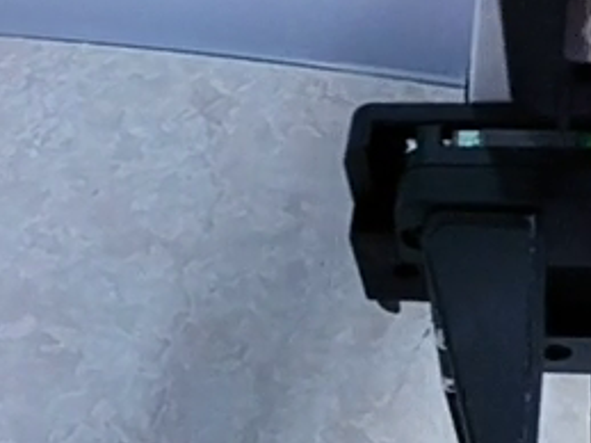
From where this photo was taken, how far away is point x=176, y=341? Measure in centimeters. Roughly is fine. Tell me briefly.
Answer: From the lens, point x=176, y=341 is about 45 centimeters away.
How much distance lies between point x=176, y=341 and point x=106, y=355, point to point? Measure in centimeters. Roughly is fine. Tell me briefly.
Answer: In the real scene, point x=176, y=341 and point x=106, y=355 are separated by 4 centimeters, point to point.
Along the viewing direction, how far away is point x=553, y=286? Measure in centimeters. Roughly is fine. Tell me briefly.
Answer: The estimated depth of point x=553, y=286 from the camera is 16 centimeters.
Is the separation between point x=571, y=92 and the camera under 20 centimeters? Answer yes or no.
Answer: yes
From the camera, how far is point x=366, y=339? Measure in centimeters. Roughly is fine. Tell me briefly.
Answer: In this image, the depth of point x=366, y=339 is roughly 45 centimeters.
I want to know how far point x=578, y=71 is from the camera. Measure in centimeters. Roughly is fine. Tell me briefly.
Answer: Relative to the camera, point x=578, y=71 sits at a depth of 10 centimeters.
